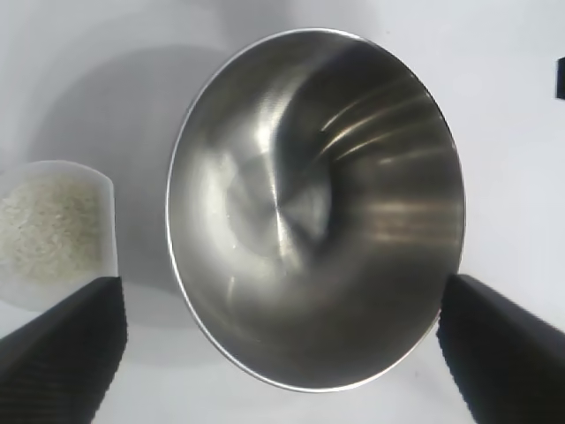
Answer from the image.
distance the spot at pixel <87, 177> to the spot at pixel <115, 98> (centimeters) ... 6
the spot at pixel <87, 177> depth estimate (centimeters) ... 29
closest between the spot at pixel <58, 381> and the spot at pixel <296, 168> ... spot at pixel <58, 381>
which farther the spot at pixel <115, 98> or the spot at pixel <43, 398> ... spot at pixel <115, 98>
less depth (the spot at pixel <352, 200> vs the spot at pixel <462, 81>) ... spot at pixel <352, 200>
